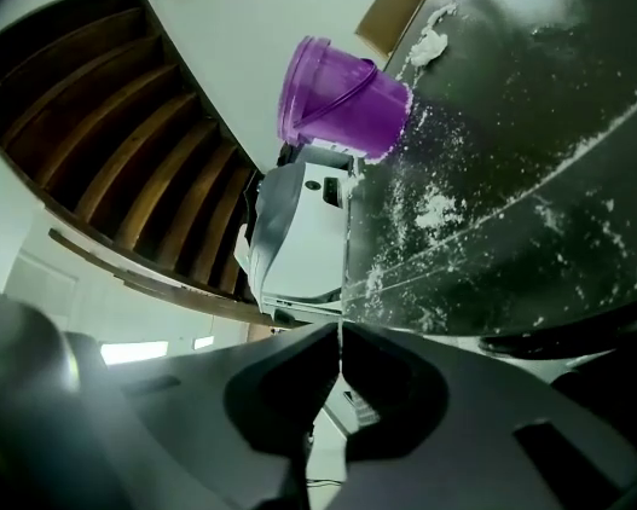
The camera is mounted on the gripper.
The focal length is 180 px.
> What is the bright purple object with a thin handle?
It is a purple bucket.
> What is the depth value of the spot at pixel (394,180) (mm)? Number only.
204
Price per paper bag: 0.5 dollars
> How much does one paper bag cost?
0.5 dollars
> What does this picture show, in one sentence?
A close-up gripper view shows a dark surface scattered with white material, with a purple bucket and a white and grey appliance-like object beside it and a wooden staircase in the background.
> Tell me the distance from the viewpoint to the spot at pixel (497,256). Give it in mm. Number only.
76
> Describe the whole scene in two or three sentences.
The view is turned on its side, with a dark gripper along the bottom and a dark surface dusted with white powdery bits on the right. A purple bucket and a boxy white and grey object sit at the edge of that surface. Behind them are pale walls and a curved flight of brown wooden stairs.
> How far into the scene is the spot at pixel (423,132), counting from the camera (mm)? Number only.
153
